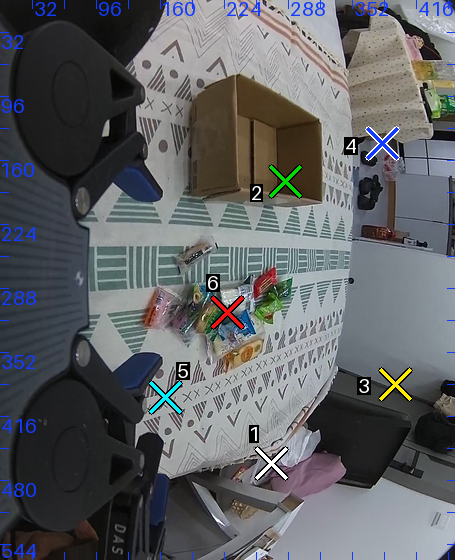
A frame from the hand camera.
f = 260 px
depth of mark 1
About 67.3 centimeters from the camera.
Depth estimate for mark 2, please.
The depth is 42.9 centimeters.
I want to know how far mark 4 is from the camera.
Depth: 200.1 centimeters.
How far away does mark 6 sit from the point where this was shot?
Somewhere near 38.0 centimeters.
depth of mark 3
Looks like 134.9 centimeters.
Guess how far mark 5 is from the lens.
Maybe 37.4 centimeters.
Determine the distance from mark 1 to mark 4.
~277.4 centimeters
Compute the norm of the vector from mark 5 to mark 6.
It comes to 16.8 centimeters.
